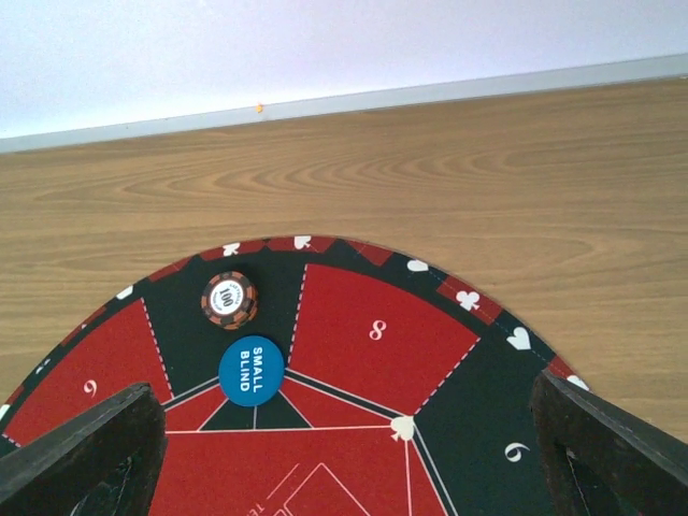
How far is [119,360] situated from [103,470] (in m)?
0.284

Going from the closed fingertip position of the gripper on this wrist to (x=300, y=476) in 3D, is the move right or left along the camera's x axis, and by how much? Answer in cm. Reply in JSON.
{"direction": "left", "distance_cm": 2.9}

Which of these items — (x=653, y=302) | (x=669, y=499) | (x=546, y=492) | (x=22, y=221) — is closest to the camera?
(x=669, y=499)

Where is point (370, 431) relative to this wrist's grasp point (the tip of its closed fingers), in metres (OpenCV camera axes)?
(0.015, 0.077, 0.172)

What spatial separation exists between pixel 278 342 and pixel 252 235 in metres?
0.093

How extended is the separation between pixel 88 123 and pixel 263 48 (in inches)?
8.73

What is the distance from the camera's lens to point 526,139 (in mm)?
326

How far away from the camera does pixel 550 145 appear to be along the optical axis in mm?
320

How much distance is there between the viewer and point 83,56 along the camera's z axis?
0.350m

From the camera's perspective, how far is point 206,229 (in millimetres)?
354

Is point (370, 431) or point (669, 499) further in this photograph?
point (370, 431)

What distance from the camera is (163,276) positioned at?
1.127 feet

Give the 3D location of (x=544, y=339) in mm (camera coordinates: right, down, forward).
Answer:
(128, 51, 269)

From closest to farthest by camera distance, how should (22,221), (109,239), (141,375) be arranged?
(141,375) < (109,239) < (22,221)

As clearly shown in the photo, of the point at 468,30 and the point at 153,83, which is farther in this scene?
the point at 153,83

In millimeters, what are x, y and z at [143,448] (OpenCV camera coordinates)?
(-42, 40, 87)

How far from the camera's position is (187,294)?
1.091ft

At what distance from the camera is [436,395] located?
26.8 cm

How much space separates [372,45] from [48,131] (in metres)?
0.357

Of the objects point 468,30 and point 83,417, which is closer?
point 83,417

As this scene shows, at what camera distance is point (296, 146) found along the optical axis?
368 mm

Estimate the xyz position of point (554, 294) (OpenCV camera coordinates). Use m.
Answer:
(0.139, 0.023, 0.278)

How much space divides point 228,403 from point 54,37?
12.52 inches

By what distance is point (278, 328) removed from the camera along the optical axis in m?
0.306

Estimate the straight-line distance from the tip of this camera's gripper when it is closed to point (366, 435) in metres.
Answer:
0.189

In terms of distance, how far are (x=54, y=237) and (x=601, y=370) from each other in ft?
1.495

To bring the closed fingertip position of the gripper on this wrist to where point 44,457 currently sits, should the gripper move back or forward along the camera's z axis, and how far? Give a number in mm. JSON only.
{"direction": "back", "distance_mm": 34}
